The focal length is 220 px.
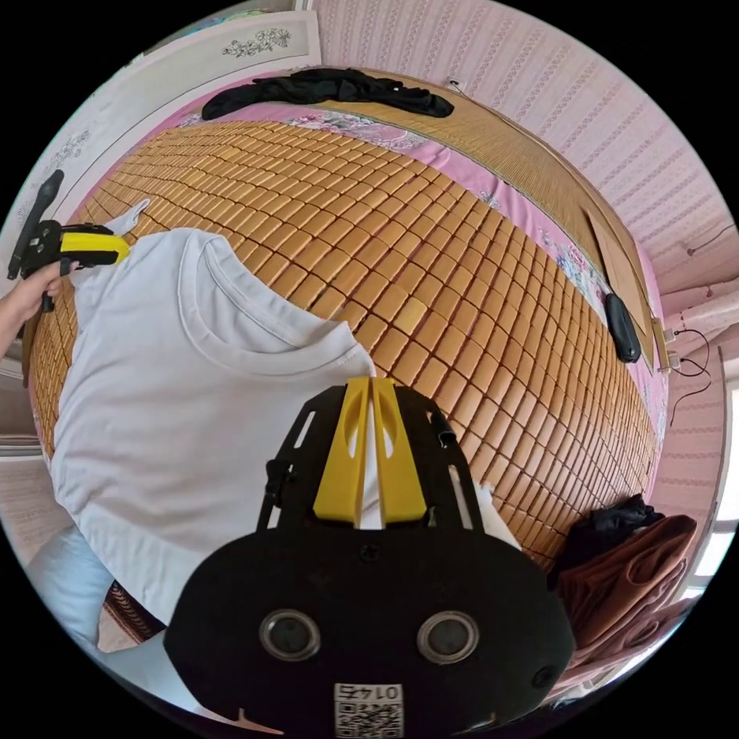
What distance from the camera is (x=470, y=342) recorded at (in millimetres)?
210

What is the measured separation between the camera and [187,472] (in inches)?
6.06

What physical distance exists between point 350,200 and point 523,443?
0.348 meters

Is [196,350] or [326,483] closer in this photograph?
[326,483]

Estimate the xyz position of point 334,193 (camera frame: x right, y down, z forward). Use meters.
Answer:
(-0.044, -0.220, 0.224)

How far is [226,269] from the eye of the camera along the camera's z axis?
19.0 centimetres

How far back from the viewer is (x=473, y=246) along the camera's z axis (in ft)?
0.777

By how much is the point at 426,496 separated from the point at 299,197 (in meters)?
0.316

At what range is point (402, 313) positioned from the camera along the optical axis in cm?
20.6

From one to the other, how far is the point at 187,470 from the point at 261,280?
0.199 metres

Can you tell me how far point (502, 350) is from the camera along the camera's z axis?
0.706ft

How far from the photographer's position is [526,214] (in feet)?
0.918

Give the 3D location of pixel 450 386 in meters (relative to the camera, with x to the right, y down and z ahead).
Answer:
(0.077, 0.016, 0.200)

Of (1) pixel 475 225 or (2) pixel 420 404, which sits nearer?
(2) pixel 420 404

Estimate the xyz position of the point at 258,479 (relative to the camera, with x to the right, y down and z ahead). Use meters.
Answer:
(-0.096, 0.094, 0.163)

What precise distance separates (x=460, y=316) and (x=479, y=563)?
21.6 centimetres

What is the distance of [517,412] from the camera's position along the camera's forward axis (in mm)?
206

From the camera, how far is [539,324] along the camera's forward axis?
0.232m

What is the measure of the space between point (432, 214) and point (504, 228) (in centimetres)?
12.4

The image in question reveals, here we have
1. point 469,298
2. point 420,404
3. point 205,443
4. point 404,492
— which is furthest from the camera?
point 469,298

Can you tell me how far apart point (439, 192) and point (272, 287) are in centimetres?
26.4

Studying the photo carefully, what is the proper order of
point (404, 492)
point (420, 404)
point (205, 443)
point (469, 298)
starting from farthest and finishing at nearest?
point (469, 298) → point (205, 443) → point (420, 404) → point (404, 492)

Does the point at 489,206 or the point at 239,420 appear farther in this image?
the point at 489,206
